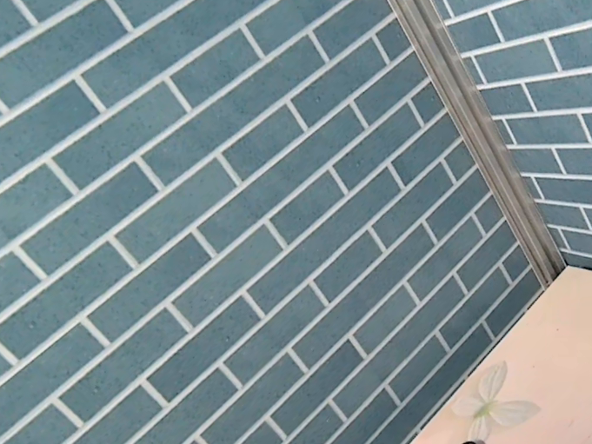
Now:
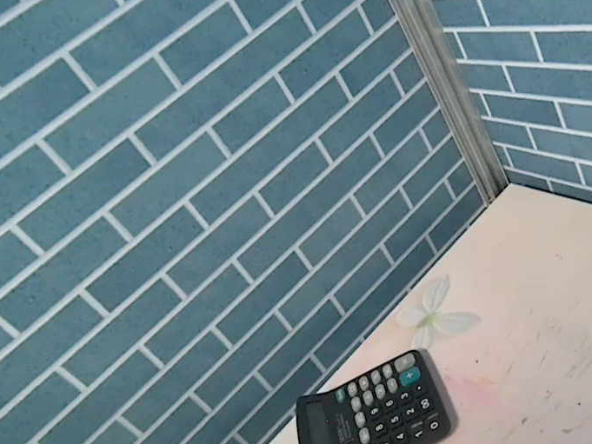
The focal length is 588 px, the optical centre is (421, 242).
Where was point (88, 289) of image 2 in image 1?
[149, 379]
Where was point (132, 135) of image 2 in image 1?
[195, 230]
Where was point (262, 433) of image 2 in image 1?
out of view
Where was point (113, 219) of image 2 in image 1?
[175, 310]
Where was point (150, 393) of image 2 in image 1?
out of view
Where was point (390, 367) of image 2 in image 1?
out of view
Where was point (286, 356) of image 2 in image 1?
out of view
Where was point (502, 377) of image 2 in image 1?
out of view
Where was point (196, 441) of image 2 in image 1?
out of view
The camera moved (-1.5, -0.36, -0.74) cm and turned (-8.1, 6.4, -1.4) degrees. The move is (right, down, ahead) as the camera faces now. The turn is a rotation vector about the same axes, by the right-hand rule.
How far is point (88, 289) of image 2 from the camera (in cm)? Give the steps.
Match in image 1: (149, 379)
Lens distortion: small, but non-square pixels can throw off triangulation
Estimated depth: about 57.5 cm
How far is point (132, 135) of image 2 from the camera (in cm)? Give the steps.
Match in image 1: (195, 230)
Lens distortion: small, but non-square pixels can throw off triangulation
Estimated depth: about 56.5 cm
